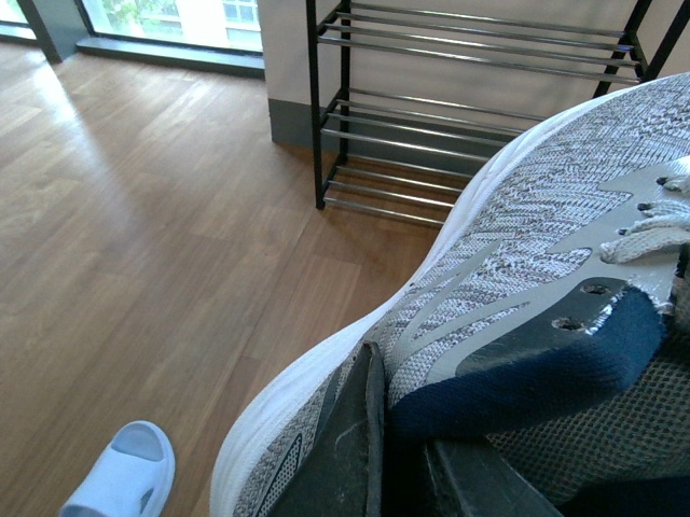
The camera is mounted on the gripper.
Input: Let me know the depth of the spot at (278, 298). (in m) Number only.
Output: 0.769
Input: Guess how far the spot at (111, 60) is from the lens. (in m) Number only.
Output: 1.473
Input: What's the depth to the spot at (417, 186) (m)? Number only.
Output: 0.986
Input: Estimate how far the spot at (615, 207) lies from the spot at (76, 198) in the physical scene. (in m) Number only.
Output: 1.101
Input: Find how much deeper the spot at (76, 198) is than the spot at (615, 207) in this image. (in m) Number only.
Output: 0.863
